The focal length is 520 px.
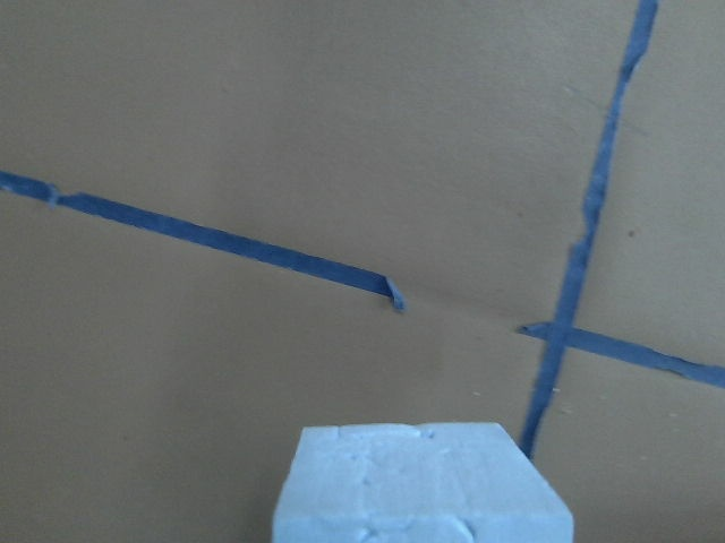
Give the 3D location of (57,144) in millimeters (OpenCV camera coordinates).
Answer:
(-161, -66, 275)

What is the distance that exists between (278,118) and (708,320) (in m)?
0.24

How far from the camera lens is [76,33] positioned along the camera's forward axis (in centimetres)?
27.3

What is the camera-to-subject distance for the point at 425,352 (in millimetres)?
264

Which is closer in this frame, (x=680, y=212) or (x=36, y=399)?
(x=680, y=212)

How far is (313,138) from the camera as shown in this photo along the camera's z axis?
26.6cm

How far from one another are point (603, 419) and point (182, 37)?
287mm

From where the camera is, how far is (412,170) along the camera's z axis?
0.26m

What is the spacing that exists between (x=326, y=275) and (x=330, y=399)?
0.06 meters

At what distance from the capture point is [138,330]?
27.3 cm

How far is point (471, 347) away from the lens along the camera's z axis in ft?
0.86

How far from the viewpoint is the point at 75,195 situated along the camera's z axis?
0.900 ft

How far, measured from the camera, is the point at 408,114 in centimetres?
26.3

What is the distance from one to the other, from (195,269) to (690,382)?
254mm

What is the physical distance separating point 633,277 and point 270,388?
0.19 m

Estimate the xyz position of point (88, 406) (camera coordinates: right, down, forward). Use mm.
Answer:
(-145, 72, 275)

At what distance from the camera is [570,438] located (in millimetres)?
260

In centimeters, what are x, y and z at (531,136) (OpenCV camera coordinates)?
(8.3, -6.6, 26.0)

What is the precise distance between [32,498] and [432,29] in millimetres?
322
